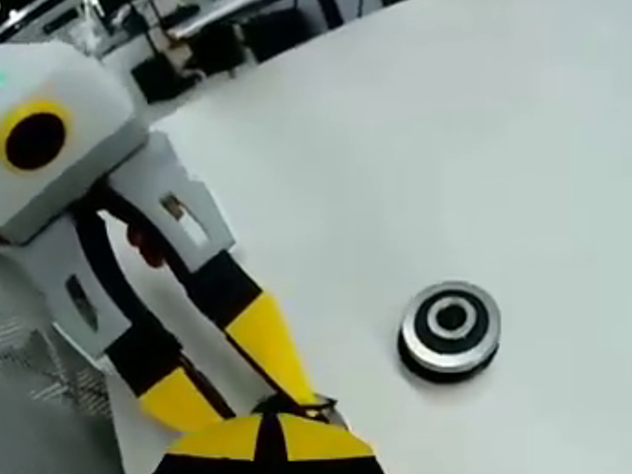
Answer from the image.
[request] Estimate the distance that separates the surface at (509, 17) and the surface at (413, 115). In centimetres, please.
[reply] Looks like 28.5 centimetres.
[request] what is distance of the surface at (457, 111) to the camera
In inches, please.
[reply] Roughly 11.5 inches from the viewpoint.
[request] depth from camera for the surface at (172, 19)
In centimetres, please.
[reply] About 69.7 centimetres from the camera.
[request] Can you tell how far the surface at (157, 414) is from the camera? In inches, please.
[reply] 4.8 inches.
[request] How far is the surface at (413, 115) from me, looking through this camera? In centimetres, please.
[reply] 30.8 centimetres, roughly.
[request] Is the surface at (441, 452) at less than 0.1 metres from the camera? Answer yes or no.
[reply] No
